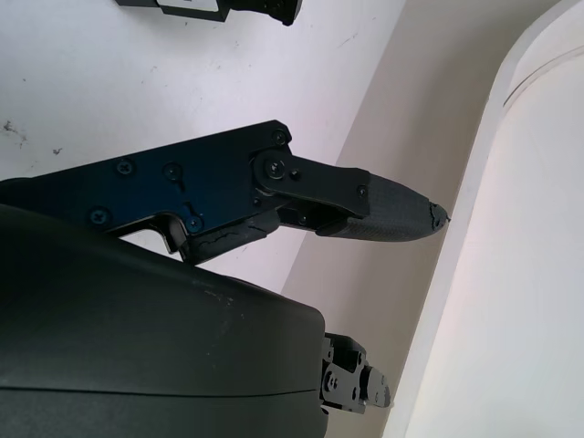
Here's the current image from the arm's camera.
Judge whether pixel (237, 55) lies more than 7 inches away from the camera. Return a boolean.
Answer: true
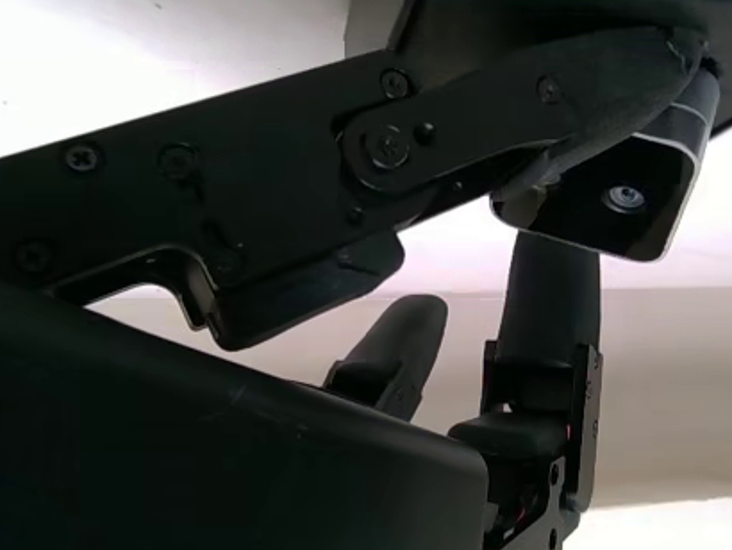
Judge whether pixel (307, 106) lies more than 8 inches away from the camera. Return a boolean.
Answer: false
